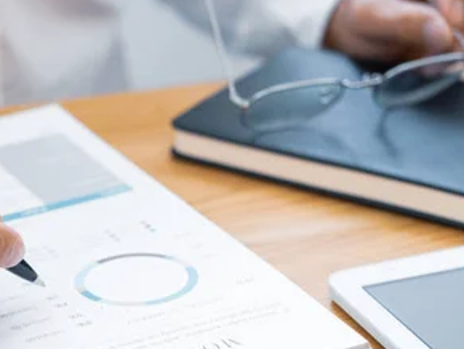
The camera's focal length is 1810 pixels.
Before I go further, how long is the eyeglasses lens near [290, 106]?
2.3 inches.
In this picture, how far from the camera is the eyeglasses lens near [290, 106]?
39.8 inches.
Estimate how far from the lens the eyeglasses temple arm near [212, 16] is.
41.4 inches.
